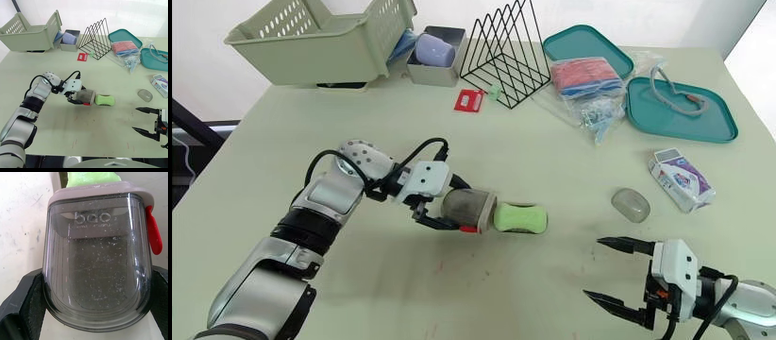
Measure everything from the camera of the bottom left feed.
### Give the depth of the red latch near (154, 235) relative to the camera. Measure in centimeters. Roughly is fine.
8 centimeters.

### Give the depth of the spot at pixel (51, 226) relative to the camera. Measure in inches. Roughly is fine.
About 3 inches from the camera.

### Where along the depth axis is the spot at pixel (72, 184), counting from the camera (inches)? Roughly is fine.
The spot at pixel (72, 184) sits about 4 inches away.

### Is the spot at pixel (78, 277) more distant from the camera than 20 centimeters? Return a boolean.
false

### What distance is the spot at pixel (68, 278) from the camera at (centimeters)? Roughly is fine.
Estimated at 8 centimeters.

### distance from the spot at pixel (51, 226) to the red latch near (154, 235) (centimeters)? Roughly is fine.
Around 6 centimeters, point to point.

